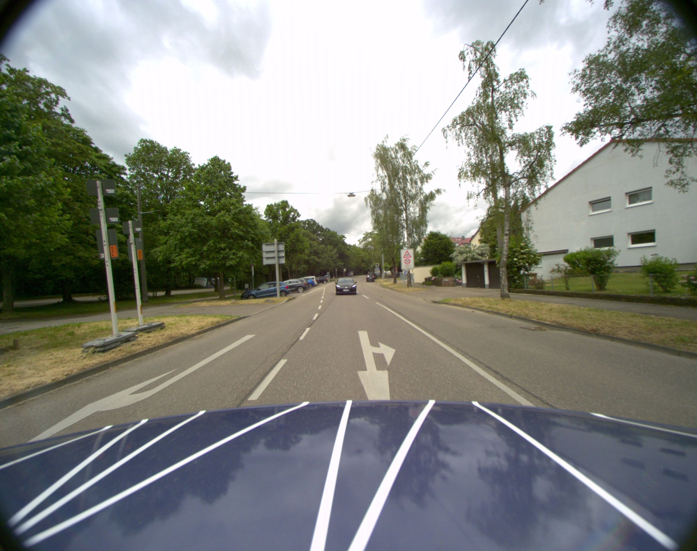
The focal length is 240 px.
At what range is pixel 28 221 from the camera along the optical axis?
5.61 meters

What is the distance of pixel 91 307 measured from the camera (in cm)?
1738

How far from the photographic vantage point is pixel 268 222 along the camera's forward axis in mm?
36349

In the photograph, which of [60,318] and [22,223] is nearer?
[22,223]

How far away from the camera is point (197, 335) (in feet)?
23.9

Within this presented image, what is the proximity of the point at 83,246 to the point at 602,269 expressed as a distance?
89.7 feet

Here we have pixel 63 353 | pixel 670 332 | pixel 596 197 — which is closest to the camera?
pixel 670 332

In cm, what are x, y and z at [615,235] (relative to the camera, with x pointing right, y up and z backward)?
(1873, 298, -1727)

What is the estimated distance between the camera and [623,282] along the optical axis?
13698 mm

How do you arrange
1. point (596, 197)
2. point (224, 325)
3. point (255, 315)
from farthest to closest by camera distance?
point (596, 197), point (255, 315), point (224, 325)

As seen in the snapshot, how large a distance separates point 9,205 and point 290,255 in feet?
107

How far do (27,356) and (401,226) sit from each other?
78.2 ft

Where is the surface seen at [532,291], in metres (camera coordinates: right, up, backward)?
(10.42, -0.74, -13.95)

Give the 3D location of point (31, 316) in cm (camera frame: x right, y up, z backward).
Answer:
(-1690, -203, -1298)

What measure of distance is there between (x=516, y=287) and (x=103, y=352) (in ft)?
61.0

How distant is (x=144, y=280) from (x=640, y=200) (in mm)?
35300

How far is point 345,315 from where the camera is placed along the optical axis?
34.2ft

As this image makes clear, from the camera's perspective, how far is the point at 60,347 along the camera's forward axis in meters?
6.30

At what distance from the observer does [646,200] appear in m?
16.2

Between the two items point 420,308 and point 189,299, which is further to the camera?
point 189,299

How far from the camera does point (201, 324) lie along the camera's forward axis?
851 centimetres

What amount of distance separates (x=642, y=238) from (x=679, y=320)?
1781 cm

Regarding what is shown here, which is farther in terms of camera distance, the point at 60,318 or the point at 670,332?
the point at 60,318
